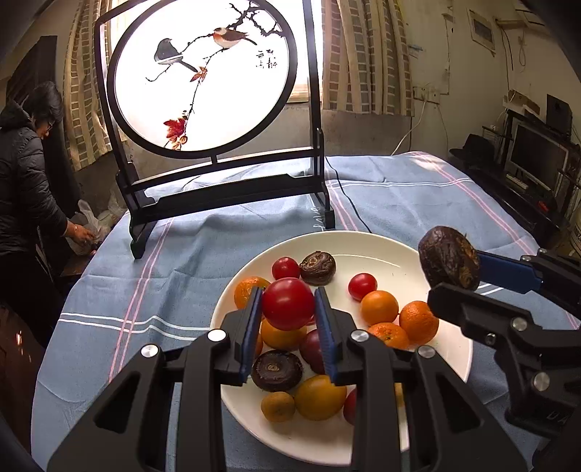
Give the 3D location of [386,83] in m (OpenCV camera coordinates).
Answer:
(0.408, -0.637, 0.683)

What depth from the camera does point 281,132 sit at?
37.77 inches

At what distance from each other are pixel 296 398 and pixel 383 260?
0.192 metres

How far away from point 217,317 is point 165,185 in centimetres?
47.4

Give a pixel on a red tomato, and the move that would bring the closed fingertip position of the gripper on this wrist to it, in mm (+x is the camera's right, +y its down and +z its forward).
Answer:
(288, 303), offset (1, -2, -21)

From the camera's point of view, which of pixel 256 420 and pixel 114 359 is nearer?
pixel 256 420

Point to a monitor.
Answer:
[537,156]

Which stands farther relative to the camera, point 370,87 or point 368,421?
point 370,87

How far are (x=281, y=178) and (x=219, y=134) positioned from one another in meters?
0.129

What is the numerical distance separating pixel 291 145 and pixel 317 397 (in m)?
1.039

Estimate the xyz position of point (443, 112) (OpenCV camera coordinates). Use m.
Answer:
(0.868, -0.703, 0.864)

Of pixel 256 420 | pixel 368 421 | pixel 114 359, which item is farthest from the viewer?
pixel 114 359

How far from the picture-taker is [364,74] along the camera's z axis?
65.6 centimetres

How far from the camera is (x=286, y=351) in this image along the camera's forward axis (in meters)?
0.177

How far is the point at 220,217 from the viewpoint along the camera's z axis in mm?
386

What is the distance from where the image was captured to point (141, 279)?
0.924 feet

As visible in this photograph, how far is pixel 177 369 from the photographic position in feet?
0.205

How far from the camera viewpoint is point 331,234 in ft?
0.916

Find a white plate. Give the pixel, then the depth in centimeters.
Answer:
(381, 247), 26.2 centimeters

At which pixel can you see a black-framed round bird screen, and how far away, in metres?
[203, 73], 0.244 metres

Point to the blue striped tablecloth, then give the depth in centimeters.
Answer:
(418,203), 38.6 centimeters

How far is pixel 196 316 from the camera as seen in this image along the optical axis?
23.4 centimetres
